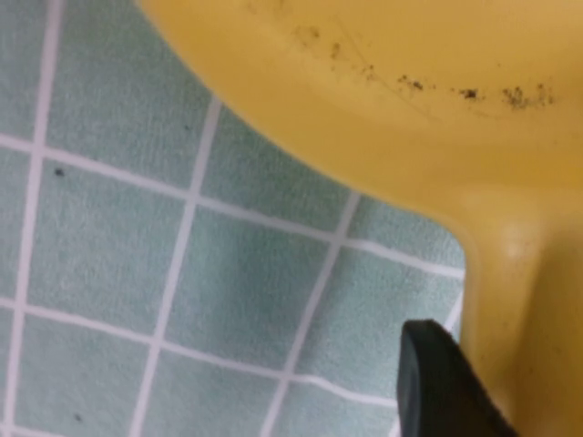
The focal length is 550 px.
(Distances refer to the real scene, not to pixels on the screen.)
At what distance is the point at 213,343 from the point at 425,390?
10.4cm

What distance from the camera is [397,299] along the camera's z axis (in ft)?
0.546

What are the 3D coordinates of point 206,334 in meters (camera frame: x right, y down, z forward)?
(-0.026, 0.035, 0.176)

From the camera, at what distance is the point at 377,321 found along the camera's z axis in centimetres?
17.0

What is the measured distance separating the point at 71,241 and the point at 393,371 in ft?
0.355

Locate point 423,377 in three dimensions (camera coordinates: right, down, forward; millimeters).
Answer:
(22, 24, 88)

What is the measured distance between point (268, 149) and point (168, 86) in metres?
0.030

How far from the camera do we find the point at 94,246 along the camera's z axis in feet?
0.541

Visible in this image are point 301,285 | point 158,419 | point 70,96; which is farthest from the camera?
point 158,419

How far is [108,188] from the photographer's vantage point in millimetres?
157

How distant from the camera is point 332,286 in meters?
0.166

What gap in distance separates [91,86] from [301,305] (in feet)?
0.282

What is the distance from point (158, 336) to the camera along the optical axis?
0.581 feet

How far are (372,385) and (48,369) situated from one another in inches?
4.25

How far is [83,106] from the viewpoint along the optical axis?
0.147 metres

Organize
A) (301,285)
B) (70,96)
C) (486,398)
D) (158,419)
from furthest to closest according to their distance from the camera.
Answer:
1. (158,419)
2. (301,285)
3. (70,96)
4. (486,398)

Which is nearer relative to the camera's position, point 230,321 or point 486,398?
point 486,398

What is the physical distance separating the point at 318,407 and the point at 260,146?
0.306 ft

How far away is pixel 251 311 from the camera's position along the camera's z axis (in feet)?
0.562

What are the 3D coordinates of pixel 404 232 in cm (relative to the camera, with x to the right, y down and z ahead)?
(3.3, 0.2, 15.7)

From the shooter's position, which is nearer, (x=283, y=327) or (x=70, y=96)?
(x=70, y=96)

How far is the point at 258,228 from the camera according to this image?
15.8 centimetres
